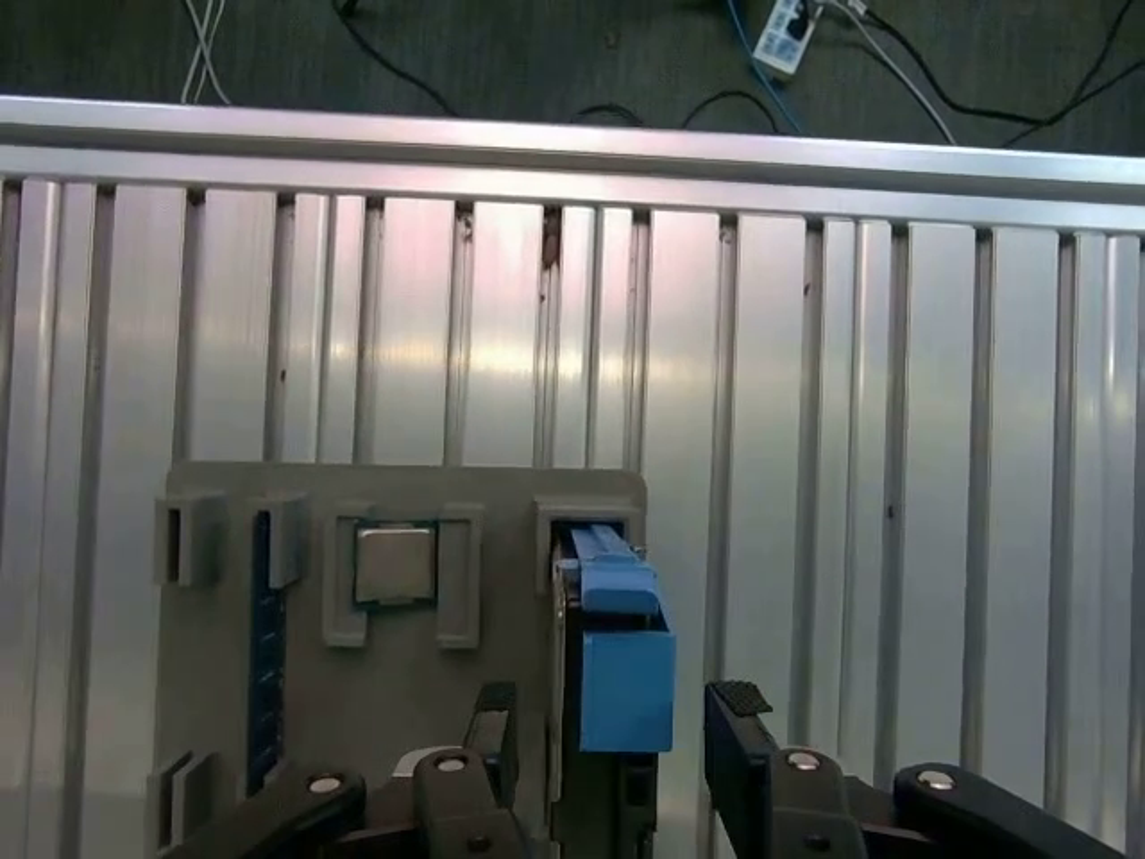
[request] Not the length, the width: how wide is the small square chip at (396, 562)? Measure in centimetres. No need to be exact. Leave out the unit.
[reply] 3
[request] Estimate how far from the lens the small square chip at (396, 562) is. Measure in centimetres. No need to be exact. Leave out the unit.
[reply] 30
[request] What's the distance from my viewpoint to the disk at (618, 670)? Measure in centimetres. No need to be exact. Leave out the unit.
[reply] 16
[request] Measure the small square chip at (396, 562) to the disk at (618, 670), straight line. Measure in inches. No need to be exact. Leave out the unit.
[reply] 6
